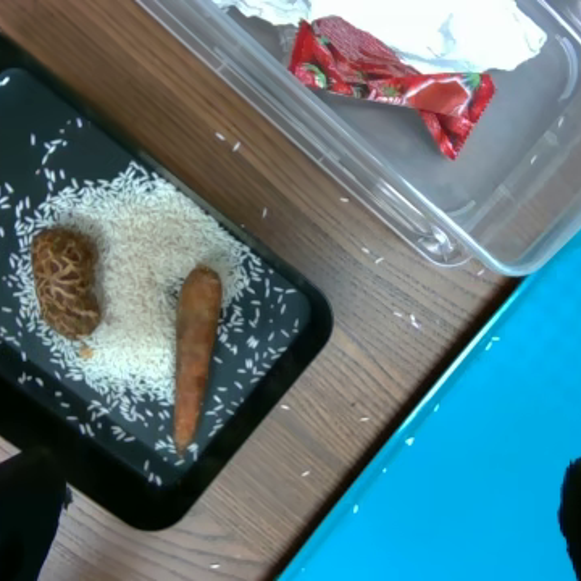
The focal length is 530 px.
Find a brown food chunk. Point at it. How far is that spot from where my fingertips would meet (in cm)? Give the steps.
Where the fingertips would meet: at (308, 477), depth ~ 9.5 cm
Brown food chunk: at (62, 249), depth ~ 30.8 cm
Ahead = object depth - fingertip depth = 30.8 - 9.5 = 21.3 cm
Right of the fingertips ~ -14.7 cm
Down from the fingertips ~ -5.9 cm
Distance = sqrt(ahead**2 + right**2 + down**2) = sqrt(21.3**2 + (-14.7)**2 + (-5.9)**2) = 26.5 cm
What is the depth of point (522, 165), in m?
0.35
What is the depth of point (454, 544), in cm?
38.0
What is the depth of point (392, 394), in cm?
36.6
